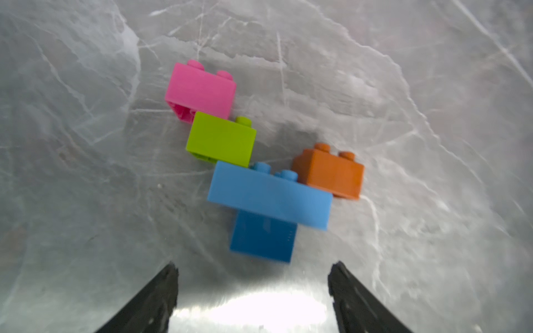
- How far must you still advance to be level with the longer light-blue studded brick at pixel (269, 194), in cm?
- Approximately 1.4 cm.
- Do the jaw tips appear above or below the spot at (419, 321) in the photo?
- In the photo, the jaw tips are above the spot at (419, 321).
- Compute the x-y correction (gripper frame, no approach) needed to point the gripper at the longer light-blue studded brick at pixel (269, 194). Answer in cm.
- Go 0.6 cm to the right and 3.5 cm up.
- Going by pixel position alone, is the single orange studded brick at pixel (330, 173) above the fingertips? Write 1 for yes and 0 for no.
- 1.
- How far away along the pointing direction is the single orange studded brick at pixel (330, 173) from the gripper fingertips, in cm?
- Roughly 2.7 cm ahead of the tips.
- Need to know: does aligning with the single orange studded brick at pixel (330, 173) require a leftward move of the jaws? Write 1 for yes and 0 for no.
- 0
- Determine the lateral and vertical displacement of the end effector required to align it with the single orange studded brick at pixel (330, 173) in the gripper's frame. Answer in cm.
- The alignment correction needed for the single orange studded brick at pixel (330, 173) in gripper coordinates is 4.0 cm to the right and 4.0 cm up.
